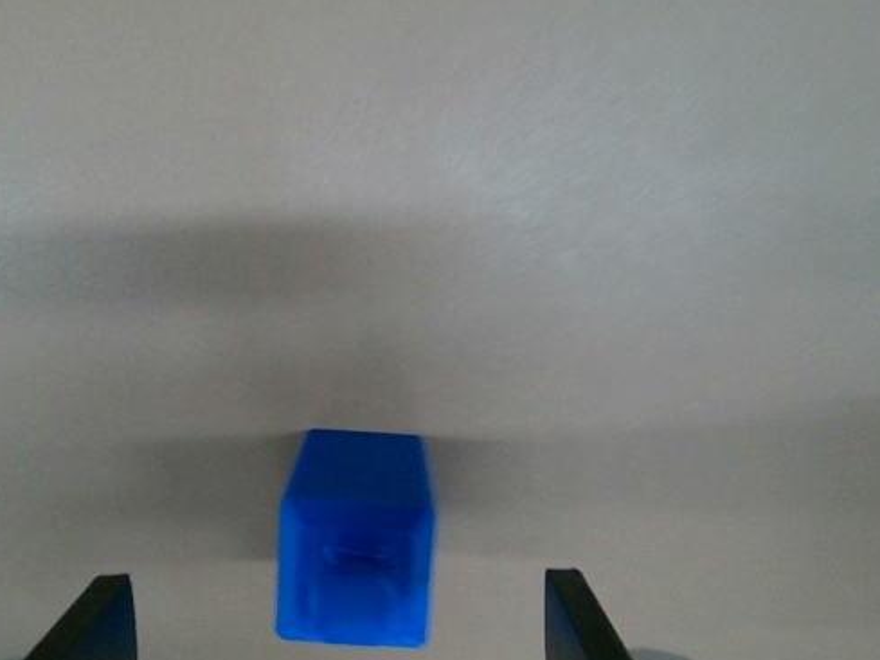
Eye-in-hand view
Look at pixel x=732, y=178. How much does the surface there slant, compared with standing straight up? approximately 90°
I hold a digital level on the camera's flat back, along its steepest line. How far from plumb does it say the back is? approximately 80°
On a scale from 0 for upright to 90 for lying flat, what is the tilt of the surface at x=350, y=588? approximately 85°
